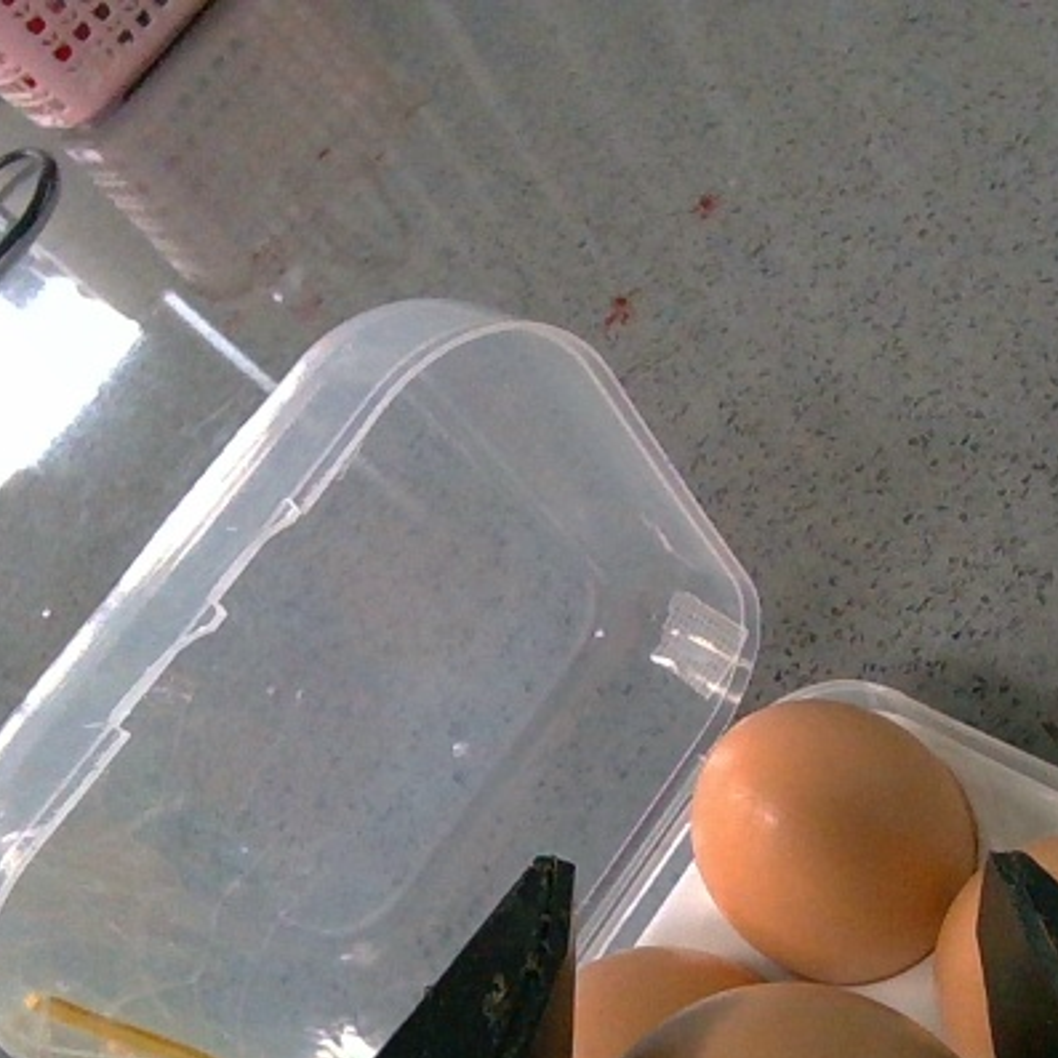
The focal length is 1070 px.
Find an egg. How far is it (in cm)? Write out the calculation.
Position in the image: (832, 827)
Edge pixels: (765, 953), (889, 721)
Apparent size = √((889 − 765)² + (953 − 721)²) = 263 px
True size ≈ 4.0 cm
Distance from the camera = focal length × true size / apparent size = 1070 × 4.0 / 263 = 16.3 cm
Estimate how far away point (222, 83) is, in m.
0.718
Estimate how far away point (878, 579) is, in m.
0.237
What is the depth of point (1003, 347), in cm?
25.0
